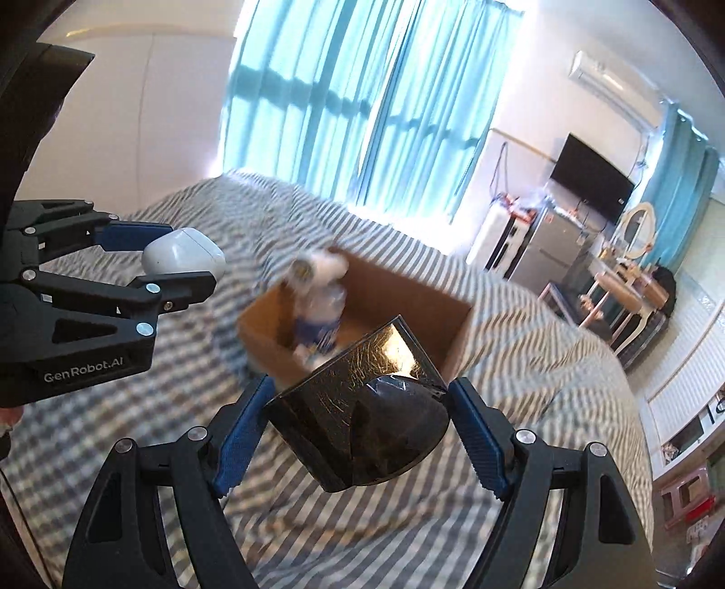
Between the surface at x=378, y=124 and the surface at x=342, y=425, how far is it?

241.4 cm

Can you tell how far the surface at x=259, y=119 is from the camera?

98.7 cm

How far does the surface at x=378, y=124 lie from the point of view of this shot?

196.6 cm

